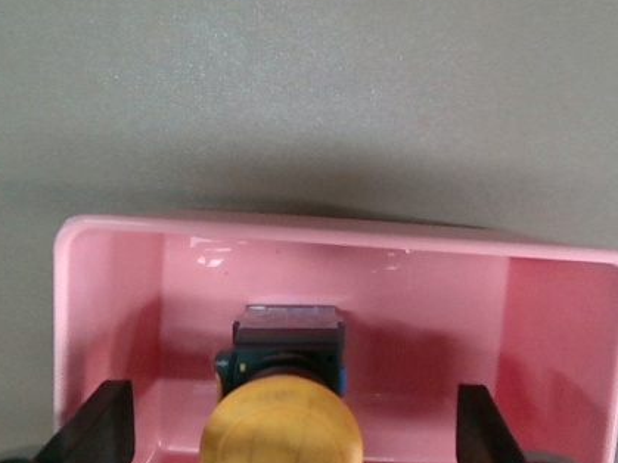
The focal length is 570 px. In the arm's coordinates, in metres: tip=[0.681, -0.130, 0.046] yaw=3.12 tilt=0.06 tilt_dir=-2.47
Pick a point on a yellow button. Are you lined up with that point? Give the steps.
Yellow button: pixel (283, 448)
Spot straight below the gripper: (301, 400)
Error right in the image ≈ -0.004 m
Error up in the image ≈ 0.003 m
Image right, in the arm's axes = (cos(yaw), sin(yaw)) = (cos(3.12), sin(3.12)) = (-1.000, 0.022)
Image up, in the arm's axes = (-sin(yaw), cos(yaw)) = (-0.022, -1.000)
Move = error right × image right + error up × image up = -0.004 × (-1.000, 0.022) + 0.003 × (-0.022, -1.000) = (0.004, -0.003) m
New position = tip + move = (0.681, -0.130) + (0.004, -0.003) = (0.685, -0.133) m
Length of the move = √(0.004² + (-0.003)²) = 0.005 m
Lined up (within 0.02 m)? 0.005 < 0.02, so yes
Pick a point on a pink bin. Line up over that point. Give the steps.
Pink bin: pixel (348, 238)
Spot straight below the gripper: (301, 400)
Error right in the image ≈ 0.013 m
Error up in the image ≈ 0.049 m
Image right, in the arm's axes = (cos(yaw), sin(yaw)) = (cos(3.12), sin(3.12)) = (-1.000, 0.022)
Image up, in the arm's axes = (-sin(yaw), cos(yaw)) = (-0.022, -1.000)
Move = error right × image right + error up × image up = 0.013 × (-1.000, 0.022) + 0.049 × (-0.022, -1.000) = (-0.014, -0.049) m
New position = tip + move = (0.681, -0.130) + (-0.014, -0.049) = (0.667, -0.179) m
Length of the move = √((-0.014)² + (-0.049)²) = 0.051 m
Lined up to begin with (within 0.02 m)? 0.051 ≥ 0.02, so no
